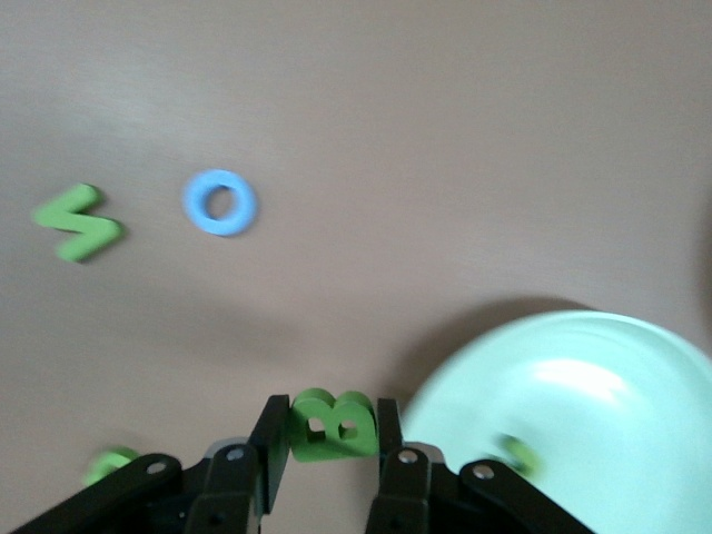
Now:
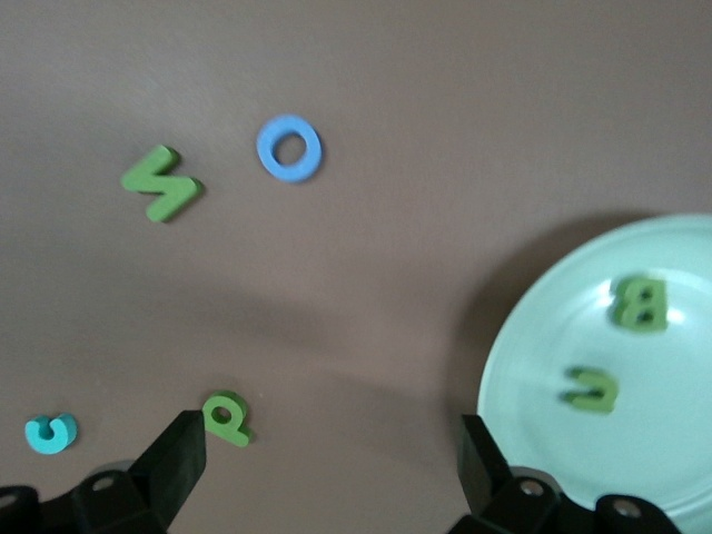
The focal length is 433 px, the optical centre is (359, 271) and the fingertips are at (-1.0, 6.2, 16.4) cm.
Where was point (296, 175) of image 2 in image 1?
[226, 228]
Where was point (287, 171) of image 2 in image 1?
[217, 224]
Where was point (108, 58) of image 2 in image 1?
[36, 87]
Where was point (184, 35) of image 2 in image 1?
[122, 75]
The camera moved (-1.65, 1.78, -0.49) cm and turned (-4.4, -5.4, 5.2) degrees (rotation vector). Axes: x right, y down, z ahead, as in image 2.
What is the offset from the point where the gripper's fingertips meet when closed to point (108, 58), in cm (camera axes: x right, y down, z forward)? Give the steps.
In image 1: (36, 87)
Lens distortion: small
Without the rotation = (36, 87) rotated by (4.4, 5.4, -5.2) degrees = (71, 88)
Shift in x = 71 - 108 = -37 px
Pixels from centre = 71 - 359 = -288 px
Depth = (focal length · move right - pixels from centre · move ahead) / shift = (433 · (-1.65) - (-288) · (-0.49)) / (-37) = (-714.45 - 141.12) / (-37) = -855.57 / (-37) = 23.1 cm
Right of the camera ≈ -13.6 cm
Down from the camera ≈ -11.5 cm
From the fingertips = (right, down, depth) - fingertips = (-13.6, -11.5, 23.1) - (-1.0, 6.2, 16.4) = (-12.6, -17.7, 6.7) cm
Between the fingers? no
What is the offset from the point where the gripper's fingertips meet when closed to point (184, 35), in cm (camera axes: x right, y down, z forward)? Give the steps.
In image 1: (122, 75)
Lens distortion: small
Without the rotation = (122, 75) rotated by (4.4, 5.4, -5.2) degrees = (148, 65)
Shift in x = 148 - 184 = -36 px
Pixels from centre = 148 - 359 = -211 px
Depth = (focal length · move right - pixels from centre · move ahead) / shift = (433 · (-1.65) - (-211) · (-0.49)) / (-36) = (-714.45 - 103.39) / (-36) = -817.84 / (-36) = 22.7 cm
Right of the camera ≈ -9.3 cm
Down from the camera ≈ -12.6 cm
From the fingertips = (right, down, depth) - fingertips = (-9.3, -12.6, 22.7) - (-1.0, 6.2, 16.4) = (-8.3, -18.8, 6.3) cm
Between the fingers? no
